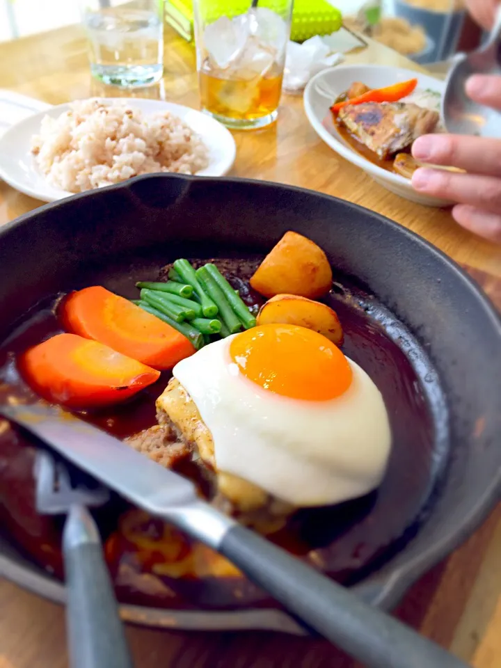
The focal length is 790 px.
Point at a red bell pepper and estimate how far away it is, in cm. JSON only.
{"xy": [380, 94], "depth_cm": 59.5}
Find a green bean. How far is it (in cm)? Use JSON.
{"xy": [176, 325], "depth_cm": 40.7}
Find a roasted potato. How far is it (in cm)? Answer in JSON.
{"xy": [302, 315], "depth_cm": 39.5}
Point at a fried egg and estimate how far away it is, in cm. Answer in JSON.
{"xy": [290, 414], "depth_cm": 34.1}
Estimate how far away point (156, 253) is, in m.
0.439
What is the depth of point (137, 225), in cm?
42.7
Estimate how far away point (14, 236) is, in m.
0.384
